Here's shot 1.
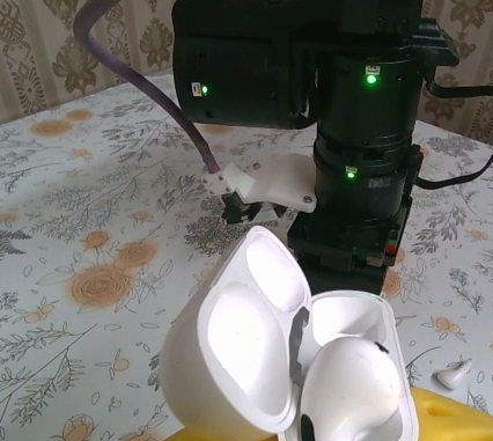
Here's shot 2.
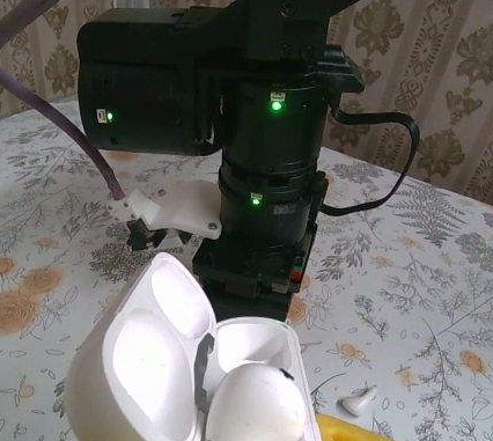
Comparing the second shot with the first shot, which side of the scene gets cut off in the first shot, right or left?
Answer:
Right.
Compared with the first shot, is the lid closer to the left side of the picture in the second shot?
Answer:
Yes.
